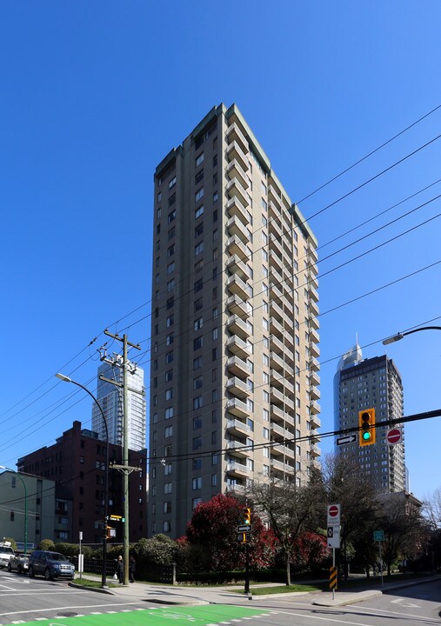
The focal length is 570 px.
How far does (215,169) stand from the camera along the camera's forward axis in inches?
3086

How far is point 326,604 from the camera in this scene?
25.7 meters

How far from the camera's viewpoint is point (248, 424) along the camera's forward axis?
70438mm

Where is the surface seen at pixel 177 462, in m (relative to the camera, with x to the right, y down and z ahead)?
(-5.48, 18.92, 71.88)

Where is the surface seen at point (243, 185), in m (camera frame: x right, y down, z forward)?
(3.29, -17.84, 79.81)

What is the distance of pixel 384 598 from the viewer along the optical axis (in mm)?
32156

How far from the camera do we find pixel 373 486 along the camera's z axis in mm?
51875

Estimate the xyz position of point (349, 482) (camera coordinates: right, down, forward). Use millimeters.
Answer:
(10382, 13643, 45969)

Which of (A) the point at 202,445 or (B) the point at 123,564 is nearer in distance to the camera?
(B) the point at 123,564

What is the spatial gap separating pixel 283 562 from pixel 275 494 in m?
6.68

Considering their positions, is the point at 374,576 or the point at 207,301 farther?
the point at 207,301

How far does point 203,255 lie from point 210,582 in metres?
47.9

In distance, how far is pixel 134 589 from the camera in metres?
29.8

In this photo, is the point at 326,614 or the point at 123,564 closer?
the point at 326,614

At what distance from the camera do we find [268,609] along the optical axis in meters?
23.6

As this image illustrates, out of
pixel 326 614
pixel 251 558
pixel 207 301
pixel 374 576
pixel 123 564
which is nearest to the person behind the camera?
pixel 326 614

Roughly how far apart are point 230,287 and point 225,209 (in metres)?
10.9

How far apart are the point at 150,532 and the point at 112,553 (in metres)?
33.1

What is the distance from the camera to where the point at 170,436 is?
72875mm

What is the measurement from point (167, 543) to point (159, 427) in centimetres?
3765

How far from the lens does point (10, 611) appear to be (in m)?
19.3

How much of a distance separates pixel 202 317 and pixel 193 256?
9.87 m

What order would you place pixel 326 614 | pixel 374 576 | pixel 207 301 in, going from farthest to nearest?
pixel 207 301, pixel 374 576, pixel 326 614
